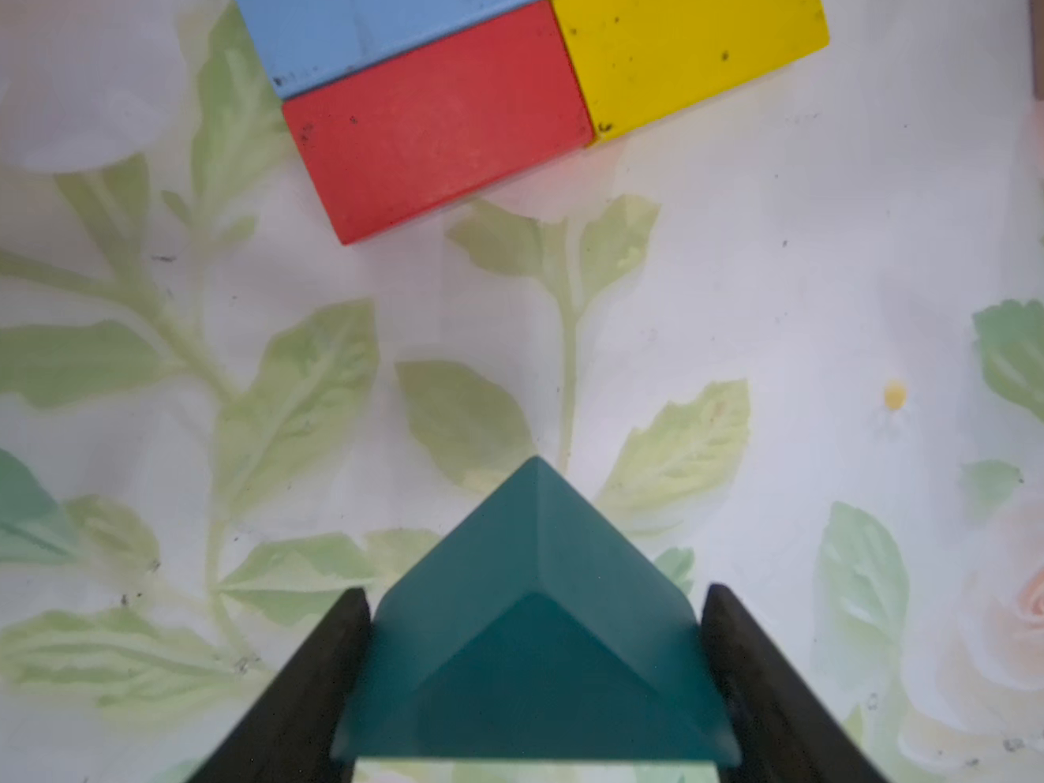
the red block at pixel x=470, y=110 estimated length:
2.4 inches
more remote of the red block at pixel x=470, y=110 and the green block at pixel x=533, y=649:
the red block
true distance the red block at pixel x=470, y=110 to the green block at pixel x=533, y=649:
3.8 inches
